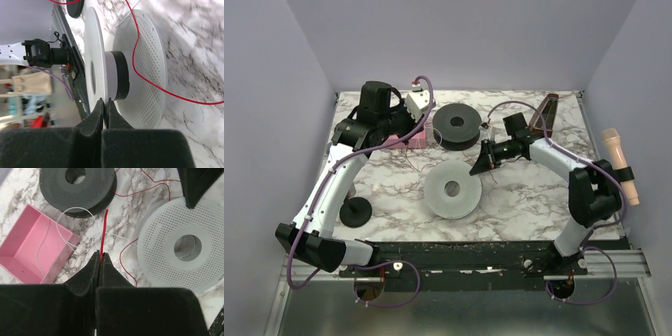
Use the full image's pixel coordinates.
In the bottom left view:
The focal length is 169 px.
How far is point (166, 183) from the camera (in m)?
0.449
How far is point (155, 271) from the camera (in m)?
0.346
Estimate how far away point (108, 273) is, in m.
0.095
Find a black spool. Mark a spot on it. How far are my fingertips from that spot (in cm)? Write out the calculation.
Where the fingertips would meet: pixel (101, 256), depth ~ 14.9 cm
Black spool: pixel (94, 169), depth ~ 41.7 cm
Forward = object depth - fingertip depth = 41.7 - 14.9 = 26.8 cm
Right of the fingertips ~ -2.9 cm
Down from the fingertips ~ -18.4 cm
Total distance = sqrt(forward**2 + right**2 + down**2) = sqrt(26.8**2 + (-2.9)**2 + (-18.4)**2) = 32.6 cm
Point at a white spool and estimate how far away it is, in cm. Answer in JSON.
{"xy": [211, 229], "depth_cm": 32.2}
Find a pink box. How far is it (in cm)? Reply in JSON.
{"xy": [26, 246], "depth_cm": 48.7}
